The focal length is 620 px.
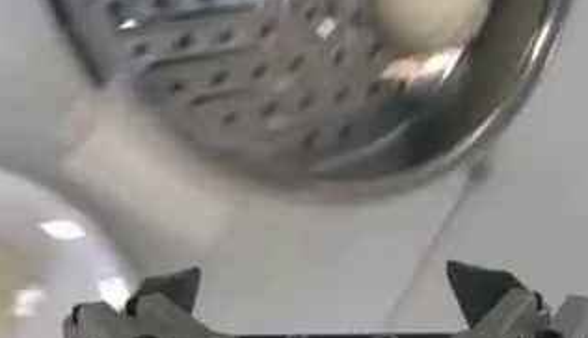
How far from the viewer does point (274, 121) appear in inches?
14.46

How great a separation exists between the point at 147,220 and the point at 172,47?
0.607 ft

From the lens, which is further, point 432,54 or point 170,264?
point 170,264

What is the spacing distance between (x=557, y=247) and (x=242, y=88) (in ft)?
1.244

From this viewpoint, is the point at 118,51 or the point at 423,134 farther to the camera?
the point at 423,134

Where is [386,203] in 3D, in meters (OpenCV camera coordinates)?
(0.084, 0.031, 0.566)

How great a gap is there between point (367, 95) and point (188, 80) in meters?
0.117

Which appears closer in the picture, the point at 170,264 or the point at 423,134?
the point at 423,134

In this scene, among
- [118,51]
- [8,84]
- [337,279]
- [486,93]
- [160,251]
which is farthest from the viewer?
[337,279]

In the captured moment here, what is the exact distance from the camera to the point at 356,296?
22.15 inches

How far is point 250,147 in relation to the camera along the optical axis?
363mm

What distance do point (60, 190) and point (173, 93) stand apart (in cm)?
16.1

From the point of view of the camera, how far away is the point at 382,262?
569 millimetres

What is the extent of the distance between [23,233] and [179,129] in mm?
180

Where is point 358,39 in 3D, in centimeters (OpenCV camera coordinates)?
(4.0, -8.1, 38.0)

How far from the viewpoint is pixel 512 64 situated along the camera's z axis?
36.1cm

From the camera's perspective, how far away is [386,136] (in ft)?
1.280

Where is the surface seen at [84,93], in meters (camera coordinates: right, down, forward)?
(-0.152, -0.055, 0.447)

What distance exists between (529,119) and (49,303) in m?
0.432

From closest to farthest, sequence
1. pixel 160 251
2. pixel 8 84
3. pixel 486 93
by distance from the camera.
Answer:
pixel 486 93
pixel 8 84
pixel 160 251

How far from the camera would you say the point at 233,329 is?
1.699ft

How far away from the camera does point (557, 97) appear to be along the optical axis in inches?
22.20

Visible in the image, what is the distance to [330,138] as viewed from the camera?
1.265 feet
